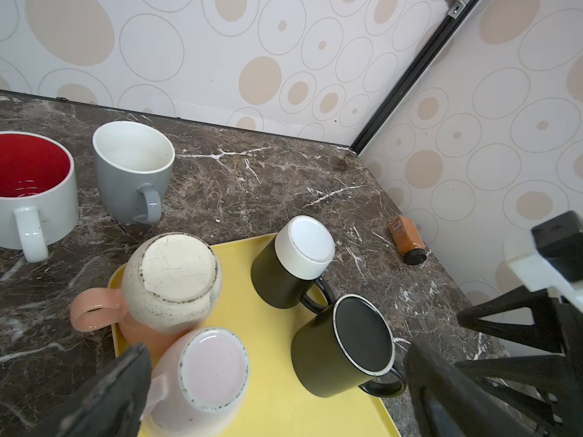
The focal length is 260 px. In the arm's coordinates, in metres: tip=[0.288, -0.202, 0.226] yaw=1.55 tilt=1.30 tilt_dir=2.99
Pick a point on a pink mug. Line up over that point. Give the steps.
Pink mug: at (211, 370)
Where the gripper would land: (198, 424)
Error right in the image ≈ 0.001 m
Error up in the image ≈ 0.028 m
Image right, in the arm's axes = (cos(yaw), sin(yaw)) = (cos(1.55), sin(1.55)) = (0.021, 1.000)
Image up, in the arm's axes = (-sin(yaw), cos(yaw)) = (-1.000, 0.021)
Move = error right * image right + error up * image up = 0.001 * (0.021, 1.000) + 0.028 * (-1.000, 0.021) = (-0.028, 0.002) m
Target = tip + move = (0.288, -0.202) + (-0.028, 0.002) = (0.260, -0.200) m
Length of the move = sqrt((-0.028)^2 + 0.002^2) = 0.028 m
Lined up before moving (within 0.02 m)? 0.028 >= 0.02, so no
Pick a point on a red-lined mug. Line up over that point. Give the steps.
Red-lined mug: at (10, 182)
Where the gripper would land: (198, 424)
Error right in the image ≈ -0.227 m
Error up in the image ≈ 0.189 m
Image right, in the arm's axes = (cos(yaw), sin(yaw)) = (cos(1.55), sin(1.55)) = (0.021, 1.000)
Image up, in the arm's axes = (-sin(yaw), cos(yaw)) = (-1.000, 0.021)
Move = error right * image right + error up * image up = -0.227 * (0.021, 1.000) + 0.189 * (-1.000, 0.021) = (-0.194, -0.223) m
Target = tip + move = (0.288, -0.202) + (-0.194, -0.223) = (0.094, -0.425) m
Length of the move = sqrt((-0.194)^2 + (-0.223)^2) = 0.296 m
Lined up before moving (within 0.02 m)? 0.296 >= 0.02, so no
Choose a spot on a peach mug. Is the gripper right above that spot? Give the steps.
Peach mug: at (173, 279)
Where the gripper would land: (198, 424)
Error right in the image ≈ -0.041 m
Error up in the image ≈ 0.093 m
Image right, in the arm's axes = (cos(yaw), sin(yaw)) = (cos(1.55), sin(1.55)) = (0.021, 1.000)
Image up, in the arm's axes = (-sin(yaw), cos(yaw)) = (-1.000, 0.021)
Move = error right * image right + error up * image up = -0.041 * (0.021, 1.000) + 0.093 * (-1.000, 0.021) = (-0.094, -0.039) m
Target = tip + move = (0.288, -0.202) + (-0.094, -0.039) = (0.194, -0.241) m
Length of the move = sqrt((-0.094)^2 + (-0.039)^2) = 0.102 m
Lined up (within 0.02 m)? 0.102 >= 0.02, so no
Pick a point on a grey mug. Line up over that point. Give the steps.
Grey mug: at (131, 173)
Where the gripper would land: (198, 424)
Error right in the image ≈ -0.111 m
Error up in the image ≈ 0.189 m
Image right, in the arm's axes = (cos(yaw), sin(yaw)) = (cos(1.55), sin(1.55)) = (0.021, 1.000)
Image up, in the arm's axes = (-sin(yaw), cos(yaw)) = (-1.000, 0.021)
Move = error right * image right + error up * image up = -0.111 * (0.021, 1.000) + 0.189 * (-1.000, 0.021) = (-0.191, -0.107) m
Target = tip + move = (0.288, -0.202) + (-0.191, -0.107) = (0.097, -0.309) m
Length of the move = sqrt((-0.191)^2 + (-0.107)^2) = 0.219 m
Lined up before moving (within 0.02 m)? 0.219 >= 0.02, so no
